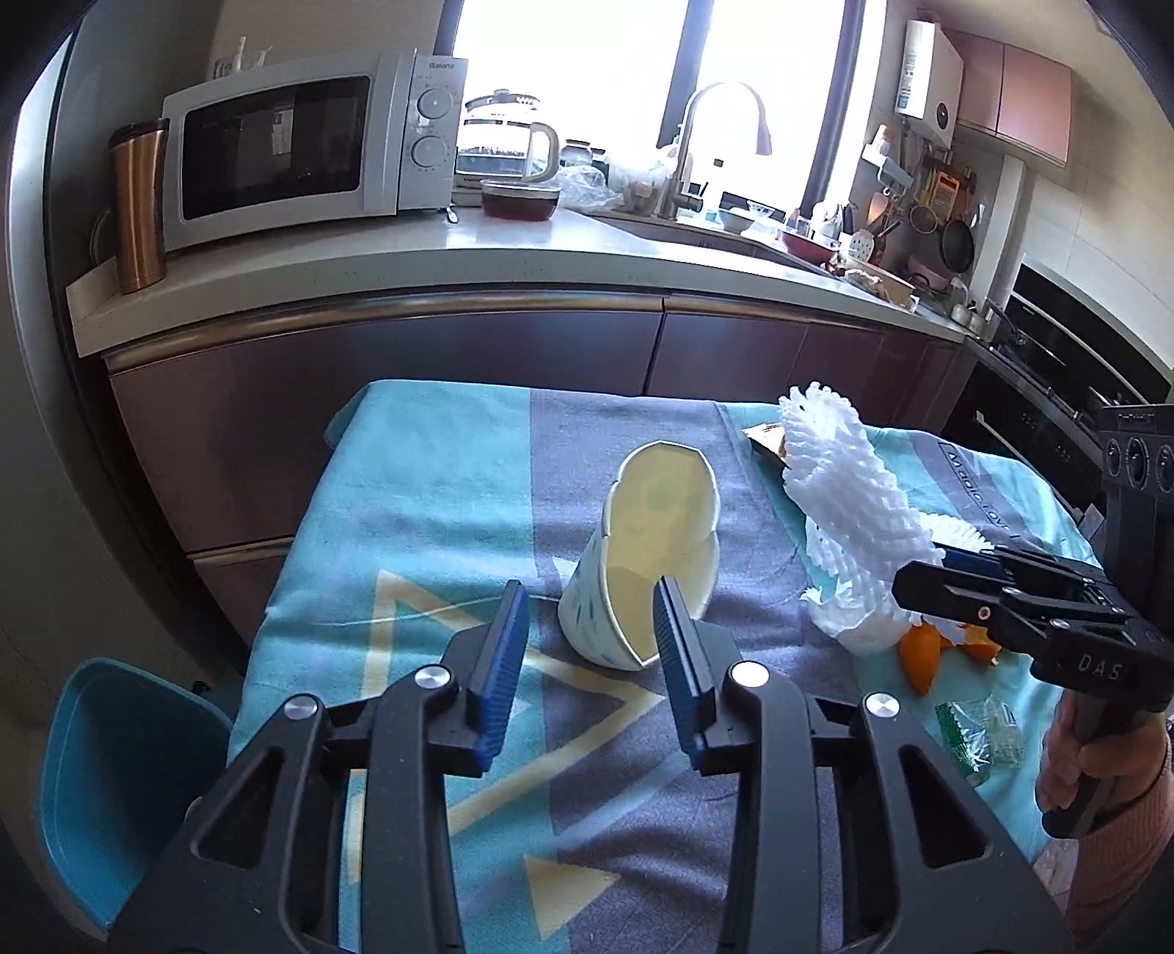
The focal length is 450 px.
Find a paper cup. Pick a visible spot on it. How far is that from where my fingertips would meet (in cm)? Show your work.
Where the fingertips would meet: pixel (588, 594), depth ≈ 13.1 cm
Paper cup: pixel (658, 525), depth ≈ 19.2 cm
Forward = object depth - fingertip depth = 19.2 - 13.1 = 6.1 cm
Right of the fingertips ≈ 3.0 cm
Down from the fingertips ≈ -1.4 cm
Distance = sqrt(forward^2 + right^2 + down^2) = sqrt(6.1^2 + 3.0^2 + (-1.4)^2) = 6.9 cm
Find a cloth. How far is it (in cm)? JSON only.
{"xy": [588, 842], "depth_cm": 12.5}
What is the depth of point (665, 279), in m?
0.542
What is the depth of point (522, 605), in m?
0.111
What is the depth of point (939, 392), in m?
1.257
